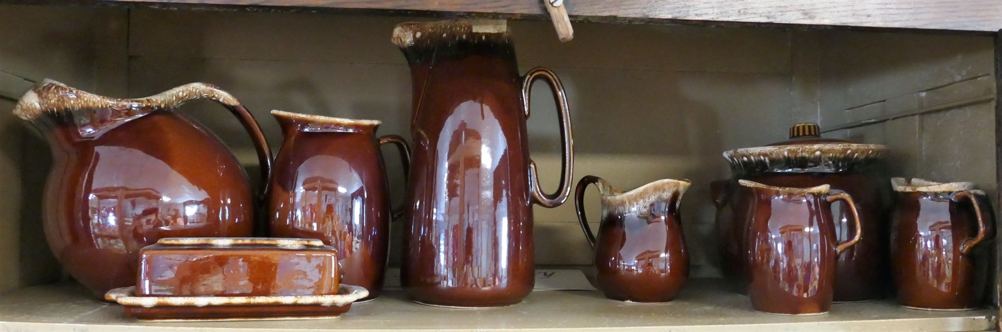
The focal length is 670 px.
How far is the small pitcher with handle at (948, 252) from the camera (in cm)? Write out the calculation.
Endpoints: (942, 182), (942, 310)
True size ≈ 11.5 cm
Size in the image = 310 - 182 = 128 px
Distance = focal length · true size / size in the image = 670 · 11.5 / 128 = 60.2 cm
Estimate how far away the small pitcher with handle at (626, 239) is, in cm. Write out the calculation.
Endpoints: (652, 181), (651, 303)
True size ≈ 11.9 cm
Size in the image = √((652 - 651)² + (303 - 181)²) = 122 px
Distance = focal length · true size / size in the image = 670 · 11.9 / 122 = 65.4 cm
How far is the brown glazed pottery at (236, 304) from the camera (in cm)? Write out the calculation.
Endpoints: (107, 299), (370, 294)
True size ≈ 20.8 cm
Size in the image = √((370 - 107)² + (299 - 294)²) = 263 px
Distance = focal length · true size / size in the image = 670 · 20.8 / 263 = 53.0 cm
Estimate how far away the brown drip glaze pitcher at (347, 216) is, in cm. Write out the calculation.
Endpoints: (366, 119), (366, 300)
True size ≈ 17.1 cm
Size in the image = 300 - 119 = 181 px
Distance = focal length · true size / size in the image = 670 · 17.1 / 181 = 63.3 cm
